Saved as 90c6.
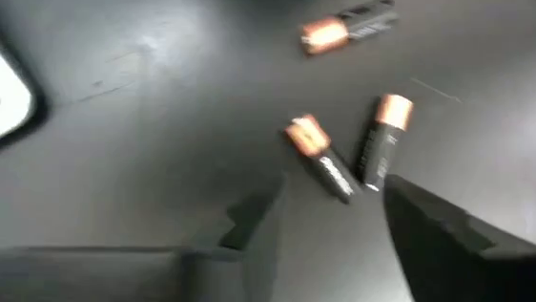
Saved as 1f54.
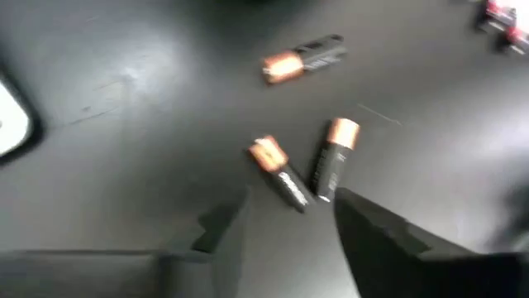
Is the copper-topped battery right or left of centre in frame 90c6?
Right.
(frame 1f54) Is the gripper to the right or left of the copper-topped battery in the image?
Left.
